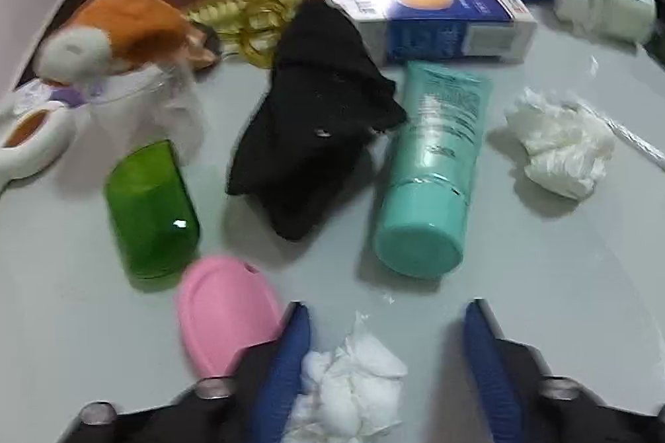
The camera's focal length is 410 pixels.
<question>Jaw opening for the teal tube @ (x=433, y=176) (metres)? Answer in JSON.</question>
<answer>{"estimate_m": 0.03}</answer>
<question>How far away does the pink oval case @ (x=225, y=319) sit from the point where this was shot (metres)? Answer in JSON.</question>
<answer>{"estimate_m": 0.12}</answer>
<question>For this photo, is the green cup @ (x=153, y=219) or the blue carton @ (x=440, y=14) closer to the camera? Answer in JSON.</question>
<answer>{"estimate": "green cup"}</answer>
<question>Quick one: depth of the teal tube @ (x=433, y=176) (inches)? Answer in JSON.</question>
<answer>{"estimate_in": 5}</answer>
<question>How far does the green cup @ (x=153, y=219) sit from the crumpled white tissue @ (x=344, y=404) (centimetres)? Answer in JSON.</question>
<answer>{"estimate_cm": 9}</answer>
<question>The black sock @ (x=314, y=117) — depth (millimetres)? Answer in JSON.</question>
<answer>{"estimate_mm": 124}</answer>
